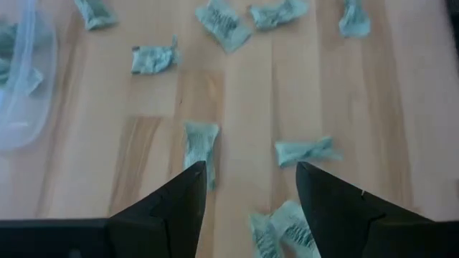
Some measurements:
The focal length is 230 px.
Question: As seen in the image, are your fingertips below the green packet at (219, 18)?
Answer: Yes

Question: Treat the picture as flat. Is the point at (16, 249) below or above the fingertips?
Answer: Below

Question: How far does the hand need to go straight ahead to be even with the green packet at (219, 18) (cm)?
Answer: 15.1 centimeters

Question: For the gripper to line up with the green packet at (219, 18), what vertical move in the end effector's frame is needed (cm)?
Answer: Up: 8.2 centimeters

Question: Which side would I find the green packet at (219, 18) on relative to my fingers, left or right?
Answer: Left

